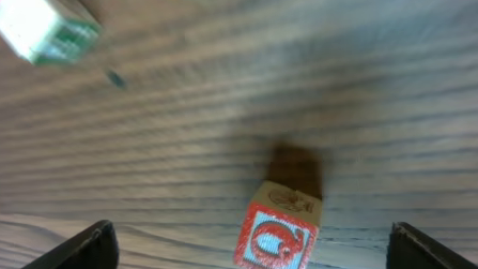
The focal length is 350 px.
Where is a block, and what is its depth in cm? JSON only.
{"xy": [280, 227], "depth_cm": 13.7}
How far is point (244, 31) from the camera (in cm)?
16.4
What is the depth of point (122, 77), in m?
0.183
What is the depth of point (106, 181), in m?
0.192
